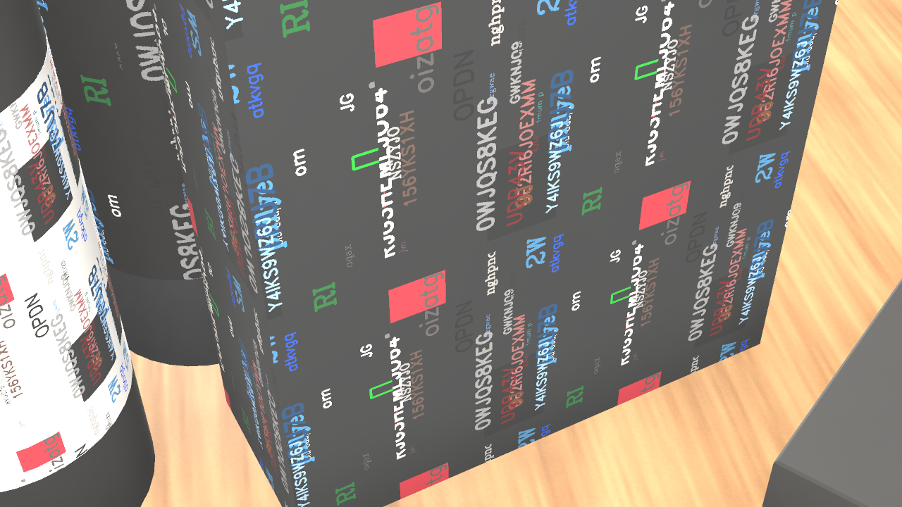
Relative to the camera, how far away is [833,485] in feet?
1.122

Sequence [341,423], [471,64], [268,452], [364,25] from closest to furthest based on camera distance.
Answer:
1. [364,25]
2. [471,64]
3. [341,423]
4. [268,452]

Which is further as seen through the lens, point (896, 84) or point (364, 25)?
point (896, 84)

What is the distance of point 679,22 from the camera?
1.004ft

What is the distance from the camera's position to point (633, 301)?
1.206 feet

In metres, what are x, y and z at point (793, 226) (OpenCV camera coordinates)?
(0.132, -0.010, 0.467)

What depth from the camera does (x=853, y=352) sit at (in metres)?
0.381

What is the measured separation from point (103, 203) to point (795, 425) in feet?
0.755

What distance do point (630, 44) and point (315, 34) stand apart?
0.087 m

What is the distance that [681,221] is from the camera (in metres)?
0.356

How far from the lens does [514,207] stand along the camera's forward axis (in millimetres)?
317

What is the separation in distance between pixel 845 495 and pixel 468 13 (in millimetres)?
175

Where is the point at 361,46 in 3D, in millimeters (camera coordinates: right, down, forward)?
(-19, -45, 263)

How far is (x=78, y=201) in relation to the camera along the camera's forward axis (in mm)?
306

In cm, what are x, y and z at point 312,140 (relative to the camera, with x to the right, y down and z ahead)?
(-3.1, -2.5, 27.2)

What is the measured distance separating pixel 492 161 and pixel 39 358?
0.408 feet

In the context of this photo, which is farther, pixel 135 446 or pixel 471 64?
pixel 135 446

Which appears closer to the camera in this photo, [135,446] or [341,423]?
[341,423]

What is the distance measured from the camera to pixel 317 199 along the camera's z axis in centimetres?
28.3

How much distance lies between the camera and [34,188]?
28.3 cm

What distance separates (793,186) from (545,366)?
0.094 metres

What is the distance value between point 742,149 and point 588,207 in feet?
0.173

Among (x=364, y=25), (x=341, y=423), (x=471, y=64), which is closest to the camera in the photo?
(x=364, y=25)
